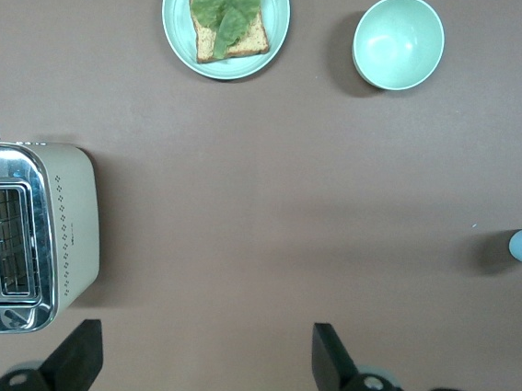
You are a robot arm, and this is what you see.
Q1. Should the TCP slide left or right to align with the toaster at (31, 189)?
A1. Left

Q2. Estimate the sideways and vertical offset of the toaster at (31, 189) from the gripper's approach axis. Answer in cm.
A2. Left by 23.5 cm, up by 6.1 cm

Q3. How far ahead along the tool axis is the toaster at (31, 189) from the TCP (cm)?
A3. 27.9 cm

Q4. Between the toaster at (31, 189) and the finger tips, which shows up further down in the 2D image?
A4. The finger tips

